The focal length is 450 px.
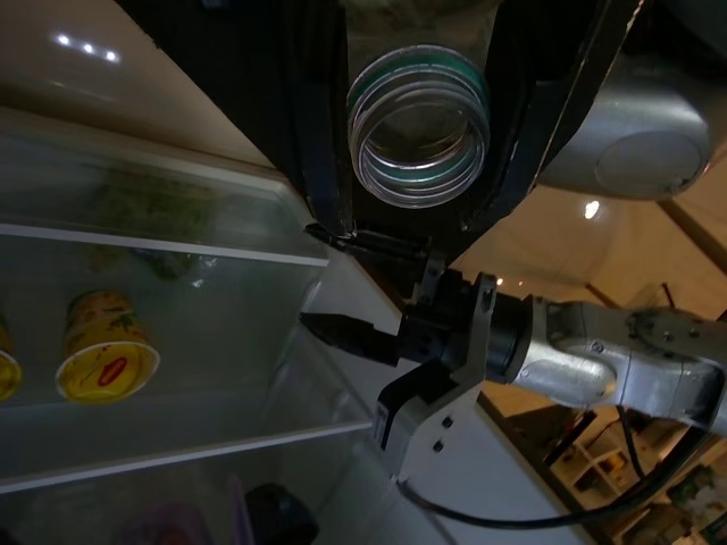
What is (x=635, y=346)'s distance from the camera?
0.842ft

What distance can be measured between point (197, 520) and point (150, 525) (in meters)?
0.04

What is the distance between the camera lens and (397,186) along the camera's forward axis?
0.10 m

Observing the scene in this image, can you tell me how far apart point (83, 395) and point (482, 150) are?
1.699 feet

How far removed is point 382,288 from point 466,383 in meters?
0.40

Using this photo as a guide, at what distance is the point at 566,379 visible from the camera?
26.5 centimetres

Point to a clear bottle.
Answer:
[418,133]

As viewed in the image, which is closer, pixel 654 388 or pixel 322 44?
pixel 322 44

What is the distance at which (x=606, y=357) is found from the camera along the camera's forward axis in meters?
0.26

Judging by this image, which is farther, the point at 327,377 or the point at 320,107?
the point at 327,377

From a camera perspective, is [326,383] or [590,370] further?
[326,383]

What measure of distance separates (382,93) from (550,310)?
241 millimetres

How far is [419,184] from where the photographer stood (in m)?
0.10

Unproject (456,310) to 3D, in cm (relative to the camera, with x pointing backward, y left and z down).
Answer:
(-26.8, -5.4, 1.7)

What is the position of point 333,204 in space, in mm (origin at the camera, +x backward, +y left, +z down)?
(-90, 6, -15)

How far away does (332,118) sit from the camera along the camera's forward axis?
7.2cm

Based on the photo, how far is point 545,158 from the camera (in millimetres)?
79

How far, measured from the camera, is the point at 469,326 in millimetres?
253
